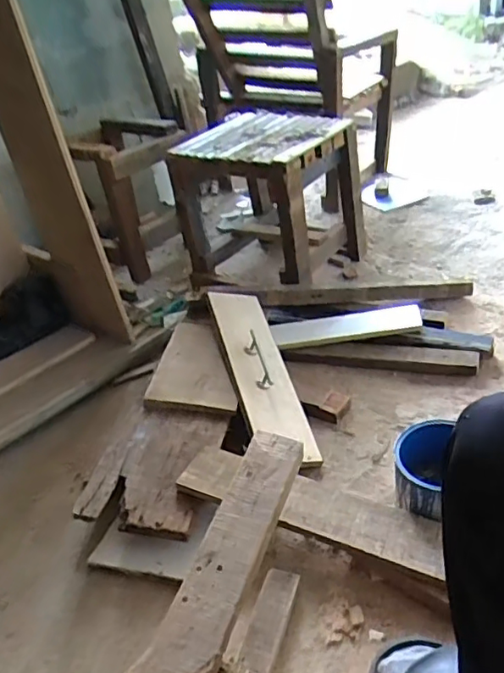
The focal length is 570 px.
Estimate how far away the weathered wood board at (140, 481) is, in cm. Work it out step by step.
Opposite edges: (179, 411), (134, 531)
Real size ≈ 21.8 cm
Apparent size = √((179 - 134)² + (531 - 411)²) = 128 px
Depth = focal length × real size / apparent size = 570 × 21.8 / 128 = 97.1 cm
